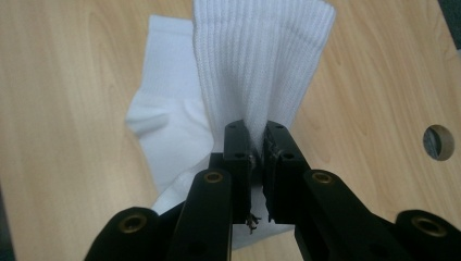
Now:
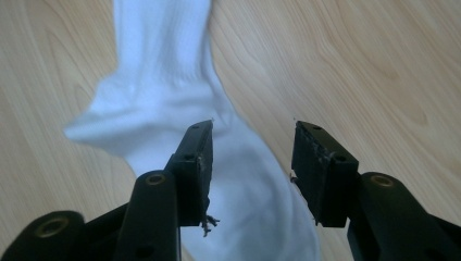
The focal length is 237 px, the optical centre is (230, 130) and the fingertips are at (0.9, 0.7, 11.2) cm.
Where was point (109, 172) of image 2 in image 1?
[120, 148]
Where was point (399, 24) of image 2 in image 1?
[331, 95]
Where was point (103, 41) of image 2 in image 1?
[135, 60]
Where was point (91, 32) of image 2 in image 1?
[128, 52]
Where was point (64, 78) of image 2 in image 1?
[104, 78]
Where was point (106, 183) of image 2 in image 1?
[117, 155]
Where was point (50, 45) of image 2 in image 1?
[99, 53]
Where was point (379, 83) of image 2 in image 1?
[307, 130]
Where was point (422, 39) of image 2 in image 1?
[342, 108]
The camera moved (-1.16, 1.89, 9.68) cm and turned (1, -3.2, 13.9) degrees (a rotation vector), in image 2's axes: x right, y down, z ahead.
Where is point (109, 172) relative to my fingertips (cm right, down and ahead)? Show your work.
Same point in image 1: (120, 148)
Lens distortion: small
Without the rotation = (120, 148) rotated by (-1, 3.2, -13.9) degrees = (143, 175)
Shift in x = 143 - 109 = 34 px
Pixels from centre = 143 - 230 = -87 px
Depth = (focal length × move right - pixels from centre × move ahead) / shift = (237 × (-1.16) - (-87) × 9.68) / 34 = (-274.92 - (-842.16)) / 34 = 567.24 / 34 = 16.7 cm
Right of the camera = (x - centre x) × depth / focal length = (109 - 230) × 16.7 / 237 = -8.5 cm
Down from the camera = (y - centre y) × depth / focal length = (172 - 130) × 16.7 / 237 = 3.0 cm
Offset = (right, down, depth) - fingertips = (-8.5, 3.0, 16.7) - (0.9, 0.7, 11.2) = (-9.4, 2.3, 5.5) cm
Between the fingers? no
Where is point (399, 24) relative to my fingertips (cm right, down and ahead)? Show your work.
Same point in image 1: (331, 95)
Lens distortion: small
Without the rotation = (331, 95) rotated by (-1, 3.2, -13.9) degrees = (335, 73)
Shift in x = 335 - 399 = -64 px
Pixels from centre = 335 - 230 = 105 px
Depth = (focal length × move right - pixels from centre × move ahead) / shift = (237 × (-1.16) - 105 × 9.68) / (-64) = (-274.92 - 1016.4) / (-64) = -1291.32 / (-64) = 20.2 cm
Right of the camera ≈ 14.6 cm
Down from the camera ≈ -9.2 cm
Offset = (right, down, depth) - fingertips = (14.6, -9.2, 20.2) - (0.9, 0.7, 11.2) = (13.7, -9.9, 9.0) cm
Between the fingers? no
